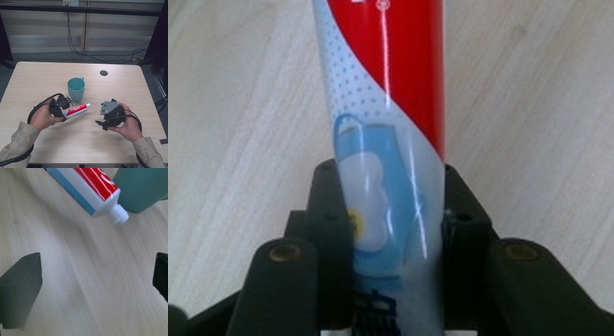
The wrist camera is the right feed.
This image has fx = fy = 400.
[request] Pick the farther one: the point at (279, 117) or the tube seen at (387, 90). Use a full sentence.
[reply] Of the point at (279, 117) and the tube seen at (387, 90), the more remote from the camera is the point at (279, 117).
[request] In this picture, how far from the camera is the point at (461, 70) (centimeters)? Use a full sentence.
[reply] In this image, the depth of the point at (461, 70) is roughly 15.4 cm.
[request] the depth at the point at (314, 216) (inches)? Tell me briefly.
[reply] The point at (314, 216) is at a depth of 3.0 in.
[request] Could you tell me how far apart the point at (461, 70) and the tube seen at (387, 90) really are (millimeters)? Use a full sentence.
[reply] Measured point to point, the point at (461, 70) and the tube seen at (387, 90) are 90 mm apart.
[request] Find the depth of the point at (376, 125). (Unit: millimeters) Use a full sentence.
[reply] From the viewpoint of this photo, the point at (376, 125) is 72 mm away.
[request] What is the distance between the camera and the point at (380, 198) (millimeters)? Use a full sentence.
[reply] From where the picture was taken, the point at (380, 198) is about 74 mm away.
